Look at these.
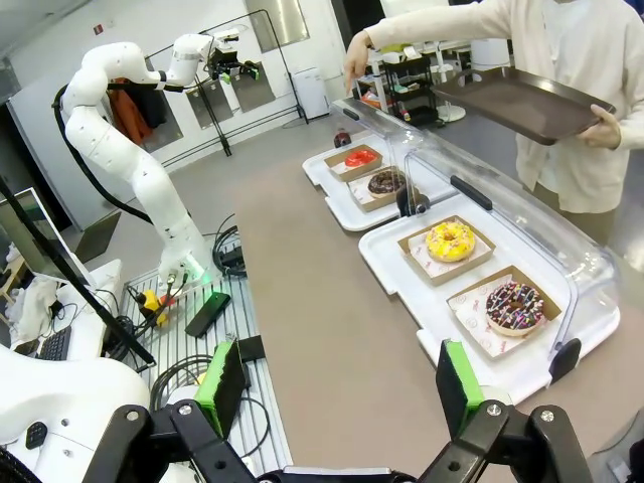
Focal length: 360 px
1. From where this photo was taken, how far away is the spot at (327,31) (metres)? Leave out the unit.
3.800
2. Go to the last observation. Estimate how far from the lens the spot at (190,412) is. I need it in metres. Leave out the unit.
0.101
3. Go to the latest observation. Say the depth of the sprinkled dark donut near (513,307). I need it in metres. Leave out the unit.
0.495
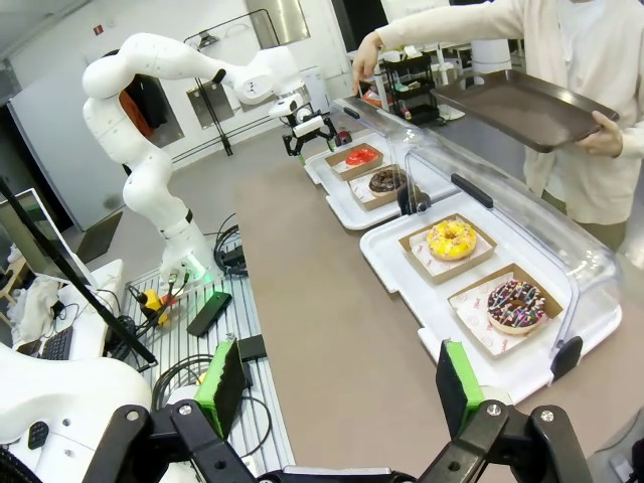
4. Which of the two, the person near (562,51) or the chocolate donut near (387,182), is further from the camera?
chocolate donut
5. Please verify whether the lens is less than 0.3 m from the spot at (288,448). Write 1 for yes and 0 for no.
0
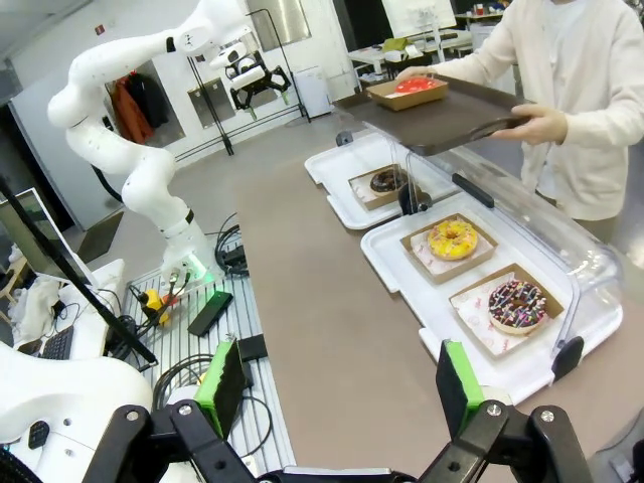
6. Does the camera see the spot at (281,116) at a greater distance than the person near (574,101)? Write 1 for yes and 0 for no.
1
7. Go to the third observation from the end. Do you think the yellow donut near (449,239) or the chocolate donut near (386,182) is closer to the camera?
yellow donut
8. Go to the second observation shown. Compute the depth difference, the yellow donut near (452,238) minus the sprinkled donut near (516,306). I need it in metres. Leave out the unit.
0.168
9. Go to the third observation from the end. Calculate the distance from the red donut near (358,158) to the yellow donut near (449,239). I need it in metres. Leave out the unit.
0.457
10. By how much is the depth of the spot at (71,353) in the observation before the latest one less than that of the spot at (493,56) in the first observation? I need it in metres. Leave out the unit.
1.809
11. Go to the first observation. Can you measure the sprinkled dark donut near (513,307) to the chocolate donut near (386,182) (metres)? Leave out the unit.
0.488
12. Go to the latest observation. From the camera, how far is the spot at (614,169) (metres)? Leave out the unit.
0.627
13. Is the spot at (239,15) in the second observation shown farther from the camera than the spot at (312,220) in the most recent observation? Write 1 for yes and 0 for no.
1
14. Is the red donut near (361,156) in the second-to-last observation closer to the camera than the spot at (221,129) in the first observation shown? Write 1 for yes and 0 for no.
1
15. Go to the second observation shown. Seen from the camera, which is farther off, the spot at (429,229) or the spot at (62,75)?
spot at (62,75)
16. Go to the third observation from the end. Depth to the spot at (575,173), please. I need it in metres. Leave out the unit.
0.644
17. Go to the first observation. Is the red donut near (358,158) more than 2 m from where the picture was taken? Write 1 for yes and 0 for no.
0
